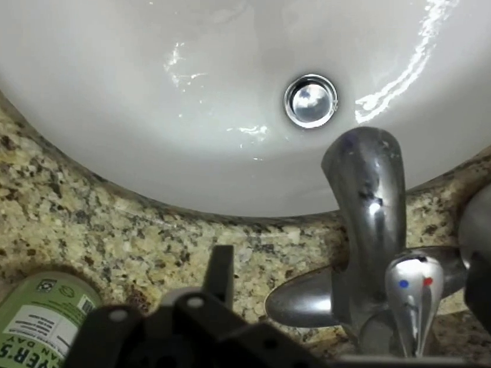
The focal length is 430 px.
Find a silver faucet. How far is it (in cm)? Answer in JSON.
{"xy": [331, 297], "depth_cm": 32.3}
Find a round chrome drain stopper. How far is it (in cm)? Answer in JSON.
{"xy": [310, 100], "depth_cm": 30.2}
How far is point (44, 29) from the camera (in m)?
0.26
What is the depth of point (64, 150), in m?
0.29
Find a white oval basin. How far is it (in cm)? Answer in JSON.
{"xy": [146, 81], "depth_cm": 28.3}
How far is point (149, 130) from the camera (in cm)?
29.8
